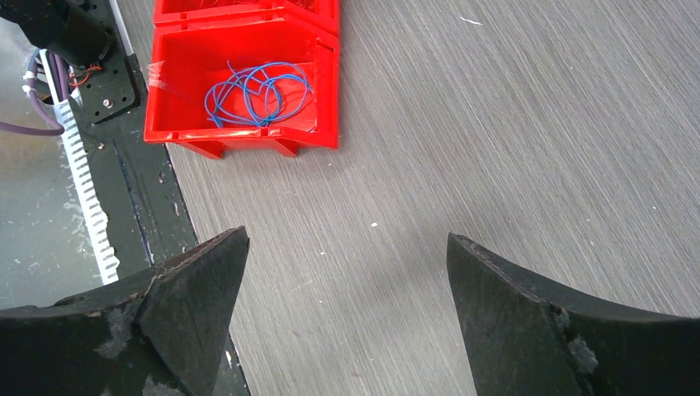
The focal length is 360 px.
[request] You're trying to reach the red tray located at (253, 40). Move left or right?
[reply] left
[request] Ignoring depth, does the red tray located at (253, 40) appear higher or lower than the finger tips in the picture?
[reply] higher
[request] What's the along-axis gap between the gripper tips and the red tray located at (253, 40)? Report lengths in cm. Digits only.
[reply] 27.6
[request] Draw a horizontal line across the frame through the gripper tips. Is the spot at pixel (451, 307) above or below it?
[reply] below
